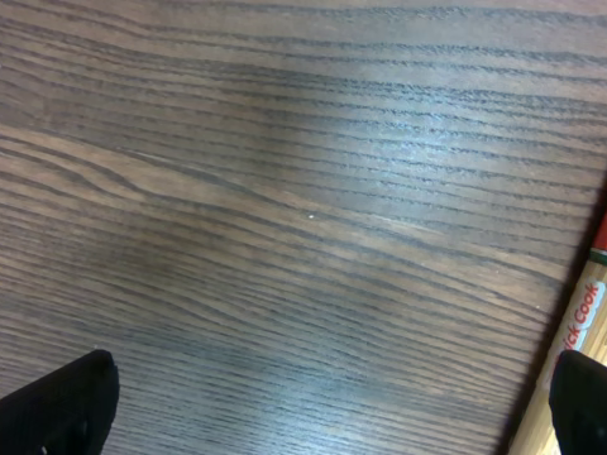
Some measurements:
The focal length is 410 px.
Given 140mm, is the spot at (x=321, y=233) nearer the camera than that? no
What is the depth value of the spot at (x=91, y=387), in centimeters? approx. 8.5cm
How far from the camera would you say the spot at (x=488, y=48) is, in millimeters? approx. 167mm
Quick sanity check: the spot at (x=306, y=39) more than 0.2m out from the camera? no
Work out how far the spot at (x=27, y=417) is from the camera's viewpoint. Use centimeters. approx. 6.8cm
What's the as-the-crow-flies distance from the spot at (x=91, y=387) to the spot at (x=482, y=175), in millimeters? approx. 159mm
